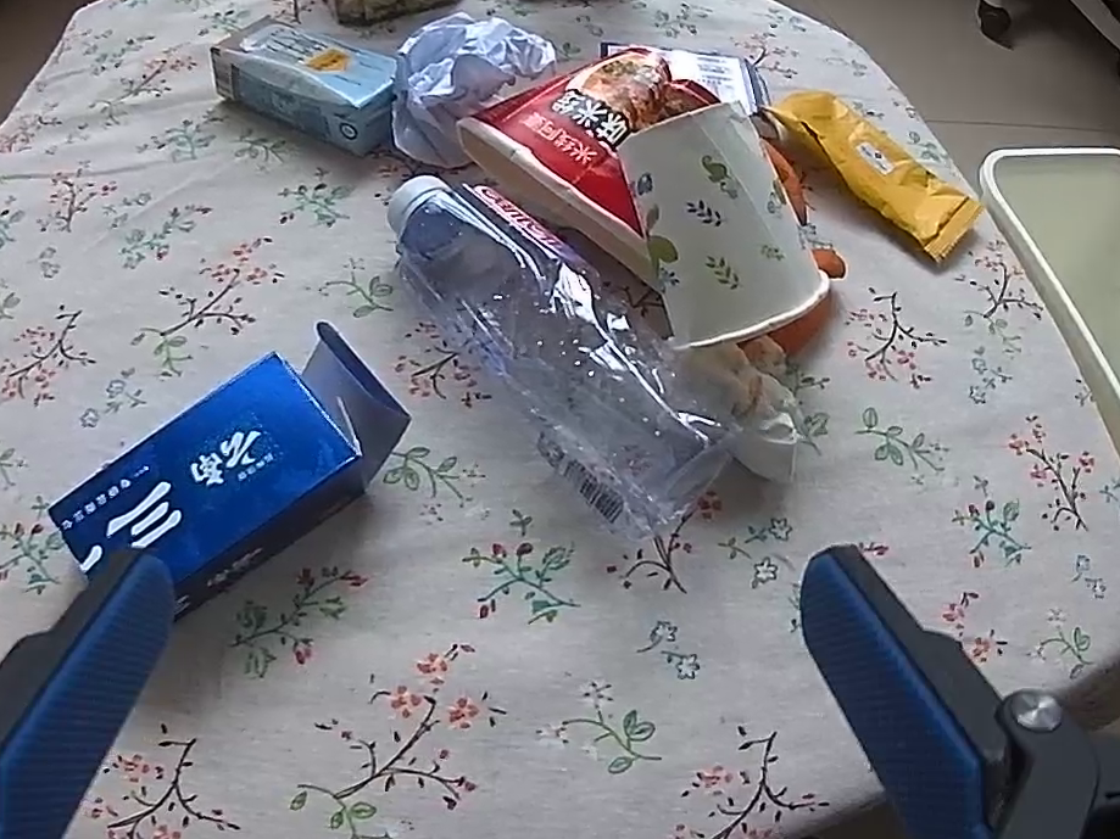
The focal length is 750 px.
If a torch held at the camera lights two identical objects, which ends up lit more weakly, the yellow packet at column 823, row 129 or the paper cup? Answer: the yellow packet
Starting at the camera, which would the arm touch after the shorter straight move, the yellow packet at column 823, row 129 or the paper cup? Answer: the paper cup
